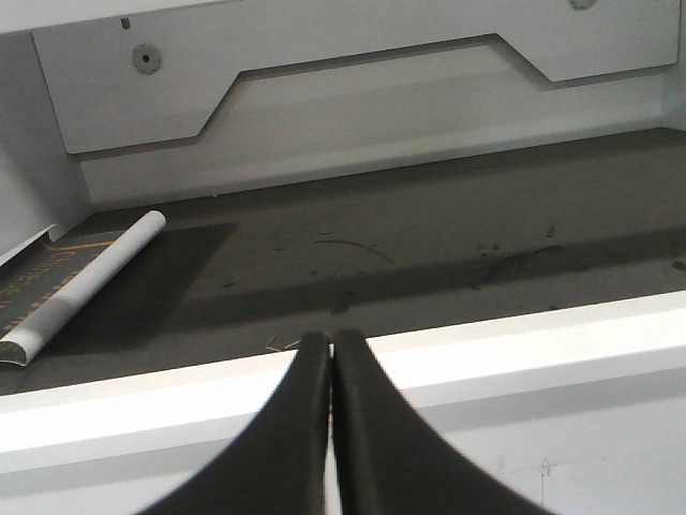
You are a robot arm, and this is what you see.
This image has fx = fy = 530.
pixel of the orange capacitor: not found
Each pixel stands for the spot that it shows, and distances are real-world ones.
the point at 382,58 distance from the point at 249,37: 25.7 centimeters
rolled sheet position in the image: 91,281
the point at 511,306 camera range: 48.6 centimeters
